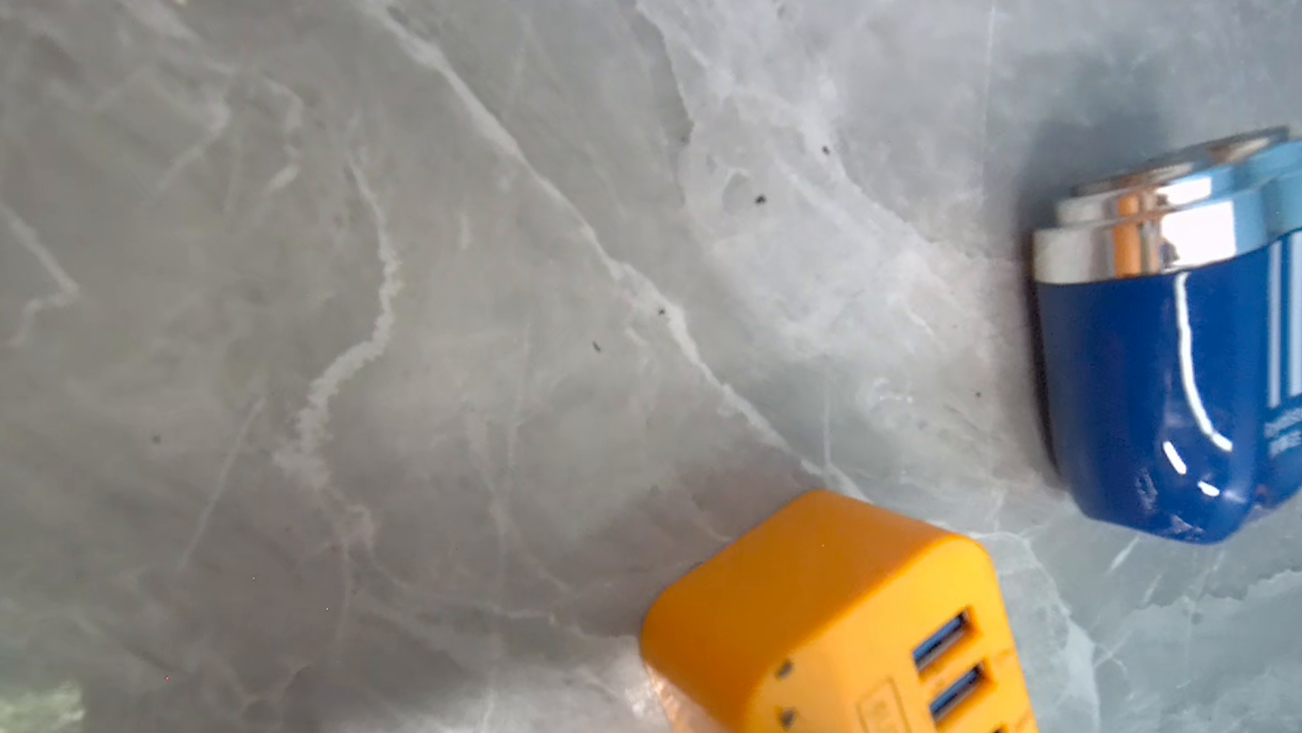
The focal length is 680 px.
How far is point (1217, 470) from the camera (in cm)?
12.5
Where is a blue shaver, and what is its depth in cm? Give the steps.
Location: (1186, 290)
Opposite edges: (1188, 151), (1188, 540)
Size in pixels = 540 - 151 = 389 px
Actual size ≈ 6.7 cm
Depth = focal length × actual size / size in pixels = 680 × 6.7 / 389 = 11.7 cm
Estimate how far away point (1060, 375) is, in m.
0.13
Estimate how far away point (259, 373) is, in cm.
9.3
